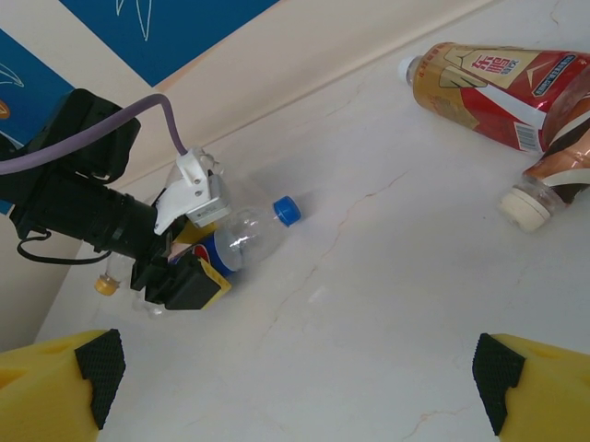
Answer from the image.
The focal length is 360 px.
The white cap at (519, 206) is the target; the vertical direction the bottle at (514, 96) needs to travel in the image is down.
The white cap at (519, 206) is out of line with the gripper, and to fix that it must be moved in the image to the left.
